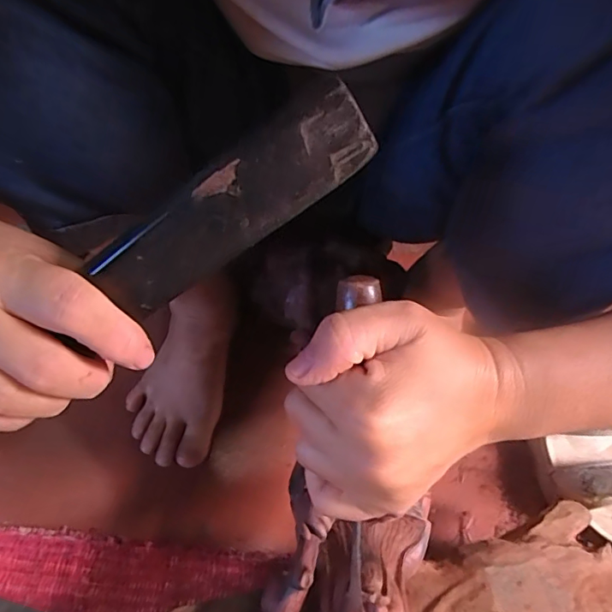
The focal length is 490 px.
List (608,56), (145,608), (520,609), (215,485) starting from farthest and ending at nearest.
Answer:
1. (215,485)
2. (145,608)
3. (520,609)
4. (608,56)

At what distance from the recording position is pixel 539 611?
0.310 m

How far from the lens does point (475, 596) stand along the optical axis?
0.312m

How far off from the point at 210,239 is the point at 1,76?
0.106 meters

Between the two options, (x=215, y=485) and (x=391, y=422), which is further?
(x=215, y=485)

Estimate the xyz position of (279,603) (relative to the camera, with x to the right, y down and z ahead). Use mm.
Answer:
(-17, 170, 264)

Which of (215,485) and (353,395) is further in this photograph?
(215,485)

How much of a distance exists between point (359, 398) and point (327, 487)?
0.061 m

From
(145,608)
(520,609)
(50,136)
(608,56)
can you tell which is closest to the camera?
(608,56)

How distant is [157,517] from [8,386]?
0.267 meters

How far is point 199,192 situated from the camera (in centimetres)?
17.1

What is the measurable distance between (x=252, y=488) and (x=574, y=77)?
1.197ft

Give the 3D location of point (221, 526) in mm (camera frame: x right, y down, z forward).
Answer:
(-75, 190, 398)

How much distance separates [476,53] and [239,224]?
13.6cm

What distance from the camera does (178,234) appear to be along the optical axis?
0.581ft

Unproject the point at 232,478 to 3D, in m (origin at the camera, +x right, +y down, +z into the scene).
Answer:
(-0.069, 0.157, 0.421)

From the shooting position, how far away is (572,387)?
0.218m

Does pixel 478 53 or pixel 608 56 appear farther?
pixel 478 53

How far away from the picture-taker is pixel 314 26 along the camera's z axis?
244 mm

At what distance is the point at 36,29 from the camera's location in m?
0.185

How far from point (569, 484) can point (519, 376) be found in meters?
0.258

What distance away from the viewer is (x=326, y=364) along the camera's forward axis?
0.636 feet

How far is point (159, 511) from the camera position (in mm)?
401
